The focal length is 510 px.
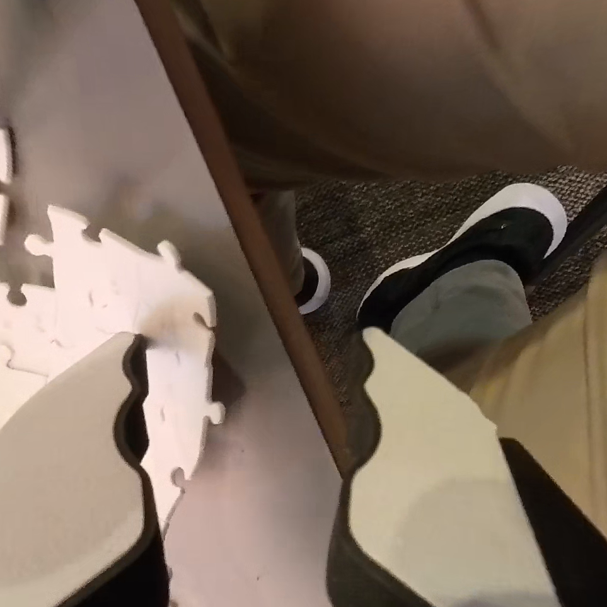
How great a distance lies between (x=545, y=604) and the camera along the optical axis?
62mm

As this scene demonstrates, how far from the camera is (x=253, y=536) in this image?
0.506ft

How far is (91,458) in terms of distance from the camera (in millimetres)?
79

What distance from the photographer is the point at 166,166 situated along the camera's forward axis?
13.5cm

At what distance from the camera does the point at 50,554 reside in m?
0.062

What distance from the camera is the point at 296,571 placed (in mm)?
154

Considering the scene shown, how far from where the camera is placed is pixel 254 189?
0.929ft

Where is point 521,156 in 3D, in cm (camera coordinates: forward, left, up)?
(23.8, -9.0, 5.9)

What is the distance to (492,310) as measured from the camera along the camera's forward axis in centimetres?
49.4

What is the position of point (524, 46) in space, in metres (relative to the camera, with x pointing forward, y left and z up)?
(0.190, -0.070, 0.081)

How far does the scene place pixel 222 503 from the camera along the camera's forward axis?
0.503 ft

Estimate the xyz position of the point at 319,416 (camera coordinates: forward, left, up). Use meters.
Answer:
(0.145, -0.004, -0.034)
